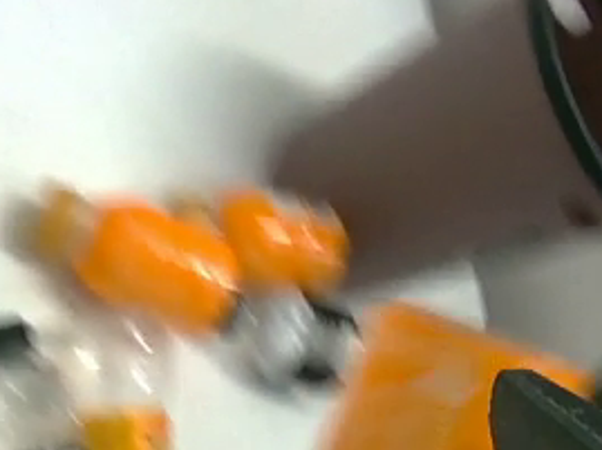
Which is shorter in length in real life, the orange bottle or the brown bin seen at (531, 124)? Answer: orange bottle
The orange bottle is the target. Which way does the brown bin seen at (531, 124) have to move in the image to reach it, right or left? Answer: left
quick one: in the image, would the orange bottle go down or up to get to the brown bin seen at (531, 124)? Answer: up
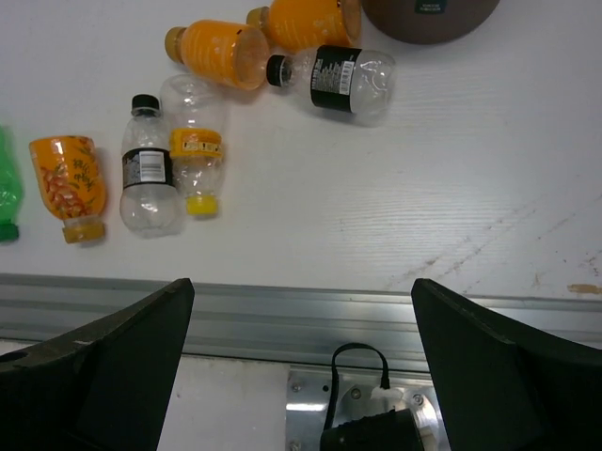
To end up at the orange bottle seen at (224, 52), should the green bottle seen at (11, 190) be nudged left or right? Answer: right
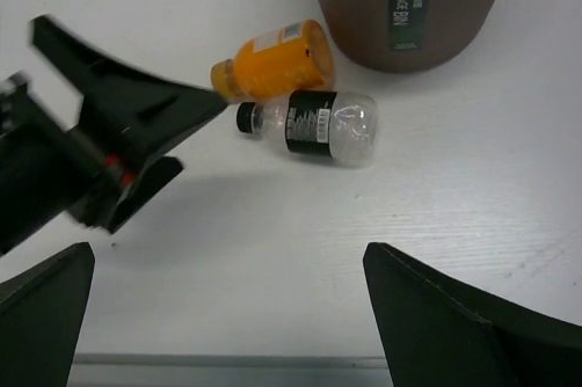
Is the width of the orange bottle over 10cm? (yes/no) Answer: no
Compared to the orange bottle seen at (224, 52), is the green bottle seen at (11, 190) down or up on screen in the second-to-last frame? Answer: down
